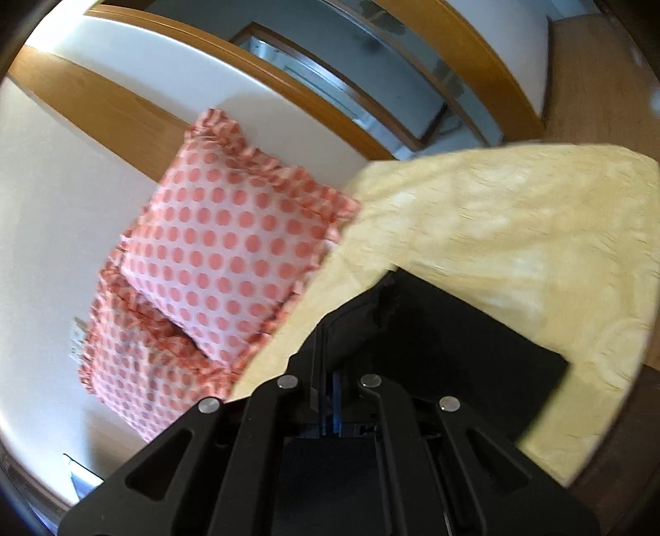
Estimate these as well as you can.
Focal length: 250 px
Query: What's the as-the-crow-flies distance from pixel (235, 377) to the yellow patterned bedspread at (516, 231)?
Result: About 52.0 centimetres
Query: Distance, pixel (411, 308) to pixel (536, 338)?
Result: About 10.2 centimetres
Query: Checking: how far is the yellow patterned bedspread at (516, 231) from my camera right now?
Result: About 14.7 centimetres
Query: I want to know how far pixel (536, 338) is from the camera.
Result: About 10.2 centimetres
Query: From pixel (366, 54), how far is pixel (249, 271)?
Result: About 255.7 centimetres
